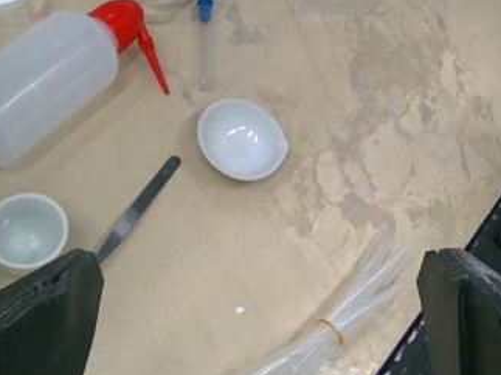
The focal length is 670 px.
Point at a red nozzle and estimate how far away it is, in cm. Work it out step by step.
Pixel: (118, 13)
Opposite edges: (109, 2), (164, 75)
Span in pixels = sqrt((164 - 109)^2 + (75 - 2)^2) = 91 px
Real span ≈ 6.4 cm
Depth = focal length * real span / span in pixels = 670 * 6.4 / 91 = 47.1 cm
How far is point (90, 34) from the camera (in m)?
0.432
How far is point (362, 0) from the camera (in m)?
0.596
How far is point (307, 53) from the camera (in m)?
0.562
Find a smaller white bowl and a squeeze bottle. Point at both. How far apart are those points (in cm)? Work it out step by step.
Smaller white bowl: at (242, 138), depth ≈ 48.2 cm
Squeeze bottle: at (5, 106), depth ≈ 38.8 cm
Difference across the image ≈ 13.1 cm
Depth difference = 48.2 - 38.8 = 9.4 cm
Distance = sqrt(difference across the image^2 + depth difference^2) = sqrt(13.1^2 + 9.4^2) = 16.1 cm
